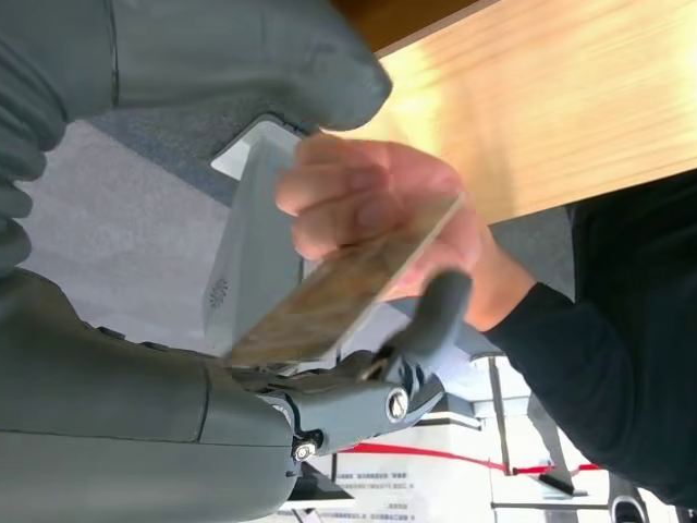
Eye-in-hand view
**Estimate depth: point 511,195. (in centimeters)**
Estimated at 44.8 centimeters.

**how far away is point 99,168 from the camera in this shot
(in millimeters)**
The camera is 1637 millimeters from point 99,168.

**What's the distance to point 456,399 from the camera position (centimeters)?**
Roughly 489.9 centimeters from the viewpoint.

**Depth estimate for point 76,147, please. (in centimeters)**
Approximately 153.4 centimeters.

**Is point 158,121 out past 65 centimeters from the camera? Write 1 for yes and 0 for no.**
1

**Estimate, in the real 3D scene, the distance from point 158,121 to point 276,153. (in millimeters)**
~369 millimeters

